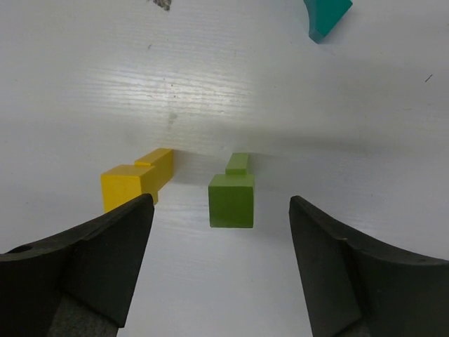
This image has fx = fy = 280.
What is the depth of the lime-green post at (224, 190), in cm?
14.9
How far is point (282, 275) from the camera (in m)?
0.24
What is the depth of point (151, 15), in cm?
20.1
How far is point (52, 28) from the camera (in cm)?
21.1
